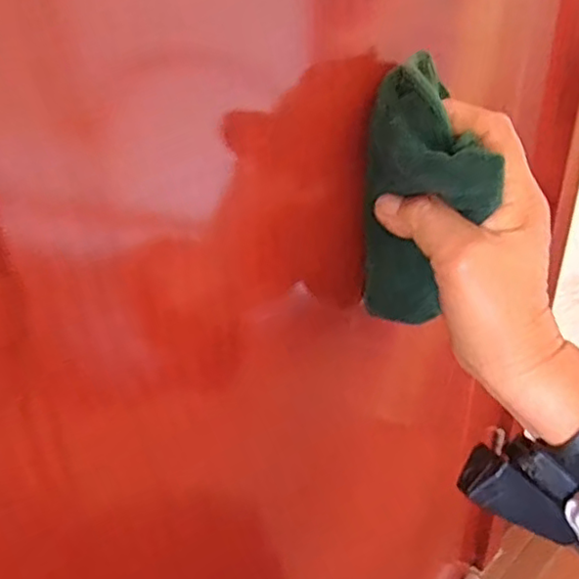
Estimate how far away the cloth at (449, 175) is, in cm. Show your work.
Endpoints: (425, 50), (411, 325)
Real span ≈ 13.8 cm
Span in pixels = √((425 - 411)² + (325 - 50)²) = 275 px
Focal length ≈ 640 px
Distance = focal length × real span / span in pixels = 640 × 13.8 / 275 = 32.1 cm
